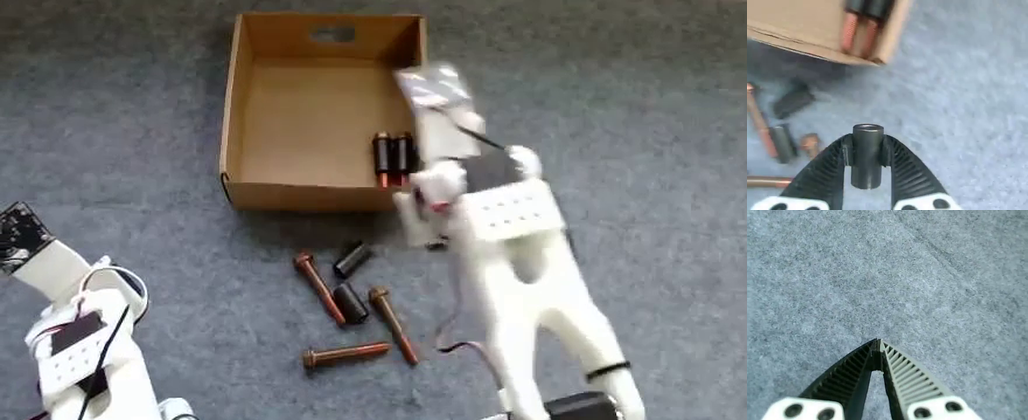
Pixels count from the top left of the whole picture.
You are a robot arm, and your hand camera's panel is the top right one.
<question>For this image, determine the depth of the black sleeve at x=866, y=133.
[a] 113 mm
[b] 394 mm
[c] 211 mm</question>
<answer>a</answer>
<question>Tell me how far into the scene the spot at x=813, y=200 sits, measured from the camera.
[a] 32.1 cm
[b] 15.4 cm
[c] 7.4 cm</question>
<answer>c</answer>
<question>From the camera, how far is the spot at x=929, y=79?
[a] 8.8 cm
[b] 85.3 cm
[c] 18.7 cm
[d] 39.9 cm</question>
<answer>c</answer>
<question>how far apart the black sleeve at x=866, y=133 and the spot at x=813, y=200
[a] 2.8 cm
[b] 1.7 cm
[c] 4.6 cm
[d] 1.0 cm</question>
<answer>c</answer>
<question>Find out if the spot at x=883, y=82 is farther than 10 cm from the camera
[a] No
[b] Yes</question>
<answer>b</answer>
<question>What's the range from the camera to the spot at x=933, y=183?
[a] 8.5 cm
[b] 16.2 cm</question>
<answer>a</answer>
